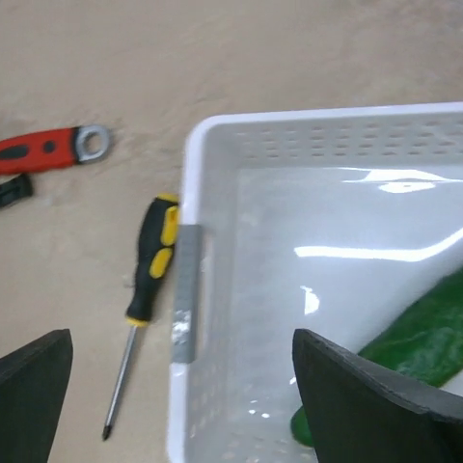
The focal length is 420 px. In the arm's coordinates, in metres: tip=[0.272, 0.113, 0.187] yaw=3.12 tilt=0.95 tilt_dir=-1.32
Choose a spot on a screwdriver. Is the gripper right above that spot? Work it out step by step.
Screwdriver: pixel (158, 227)
Spot straight below the gripper: (264, 322)
Offset right in the image ≈ -0.071 m
Offset up in the image ≈ 0.069 m
Image right, in the arm's axes = (cos(yaw), sin(yaw)) = (cos(3.12), sin(3.12)) = (-1.000, 0.022)
Image up, in the arm's axes = (-sin(yaw), cos(yaw)) = (-0.022, -1.000)
Move = offset right × image right + offset up × image up = -0.071 × (-1.000, 0.022) + 0.069 × (-0.022, -1.000) = (0.069, -0.071) m
New position = tip + move = (0.272, 0.113) + (0.069, -0.071) = (0.341, 0.042) m
Length of the move = √(0.069² + (-0.071)²) = 0.099 m
Lined up (within 0.02 m)? 0.099 ≥ 0.02, so no
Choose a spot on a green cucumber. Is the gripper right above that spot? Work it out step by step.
Green cucumber: pixel (446, 328)
Spot straight below the gripper: (264, 322)
Offset right in the image ≈ 0.109 m
Offset up in the image ≈ -0.002 m
Image right, in the arm's axes = (cos(yaw), sin(yaw)) = (cos(3.12), sin(3.12)) = (-1.000, 0.022)
Image up, in the arm's axes = (-sin(yaw), cos(yaw)) = (-0.022, -1.000)
Move = offset right × image right + offset up × image up = 0.109 × (-1.000, 0.022) + (-0.002) × (-0.022, -1.000) = (-0.109, 0.004) m
New position = tip + move = (0.272, 0.113) + (-0.109, 0.004) = (0.163, 0.117) m
Length of the move = √((-0.109)² + 0.004²) = 0.109 m
Lined up (within 0.02 m)? 0.109 ≥ 0.02, so no
